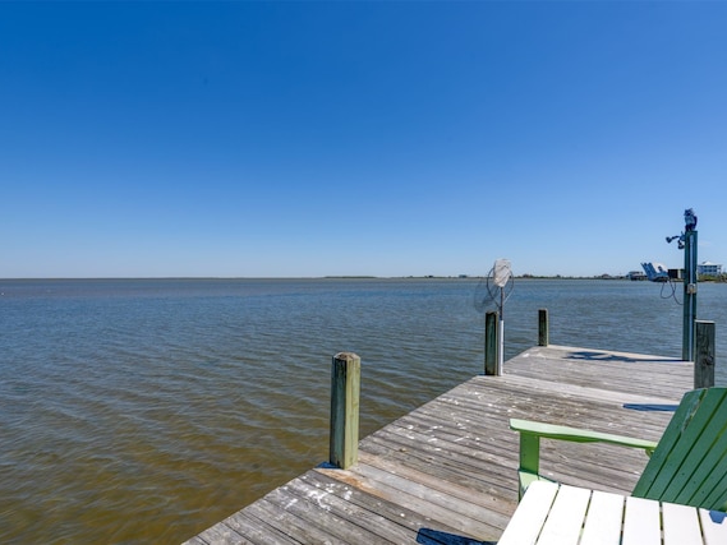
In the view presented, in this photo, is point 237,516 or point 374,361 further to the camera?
point 374,361

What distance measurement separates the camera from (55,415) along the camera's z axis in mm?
6624

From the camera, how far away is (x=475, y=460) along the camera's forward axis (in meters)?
3.52

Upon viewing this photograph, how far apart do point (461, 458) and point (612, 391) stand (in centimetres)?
365

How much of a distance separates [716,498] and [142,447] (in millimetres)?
6379

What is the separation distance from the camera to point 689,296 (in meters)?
7.11

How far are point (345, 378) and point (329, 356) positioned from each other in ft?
24.5

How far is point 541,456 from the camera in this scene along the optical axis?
3.60m

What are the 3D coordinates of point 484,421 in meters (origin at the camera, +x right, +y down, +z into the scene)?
(1.49, 1.85, 4.45)

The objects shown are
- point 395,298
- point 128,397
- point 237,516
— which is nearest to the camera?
point 237,516

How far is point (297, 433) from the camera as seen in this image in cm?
576

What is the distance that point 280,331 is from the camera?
602 inches

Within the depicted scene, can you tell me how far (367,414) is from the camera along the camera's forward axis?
642cm

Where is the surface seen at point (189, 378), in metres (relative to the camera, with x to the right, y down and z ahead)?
(-4.16, 2.57, 8.67)

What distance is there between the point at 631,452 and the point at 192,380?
8286 mm

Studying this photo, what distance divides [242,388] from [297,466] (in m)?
3.47

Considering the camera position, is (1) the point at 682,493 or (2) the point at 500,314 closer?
(1) the point at 682,493

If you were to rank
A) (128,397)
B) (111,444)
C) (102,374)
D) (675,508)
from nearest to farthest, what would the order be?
1. (675,508)
2. (111,444)
3. (128,397)
4. (102,374)

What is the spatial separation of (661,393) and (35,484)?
28.6 ft

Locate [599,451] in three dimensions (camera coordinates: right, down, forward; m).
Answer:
(2.38, 1.81, 3.65)

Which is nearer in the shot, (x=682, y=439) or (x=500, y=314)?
(x=682, y=439)

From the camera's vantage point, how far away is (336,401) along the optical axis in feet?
10.7

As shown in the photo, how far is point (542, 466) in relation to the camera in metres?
3.38
